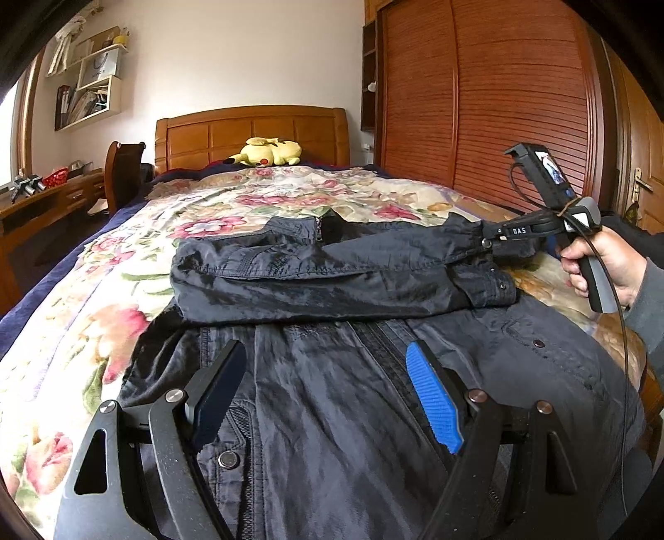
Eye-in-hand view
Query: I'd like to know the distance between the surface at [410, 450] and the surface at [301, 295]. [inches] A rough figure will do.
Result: Roughly 8in
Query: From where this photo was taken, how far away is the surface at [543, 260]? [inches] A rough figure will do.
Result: Roughly 16in
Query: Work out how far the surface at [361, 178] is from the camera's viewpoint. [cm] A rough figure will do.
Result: Roughly 129cm
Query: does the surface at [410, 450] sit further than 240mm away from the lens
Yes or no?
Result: No
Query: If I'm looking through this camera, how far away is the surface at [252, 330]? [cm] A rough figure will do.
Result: Roughly 25cm
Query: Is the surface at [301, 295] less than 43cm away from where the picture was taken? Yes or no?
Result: Yes
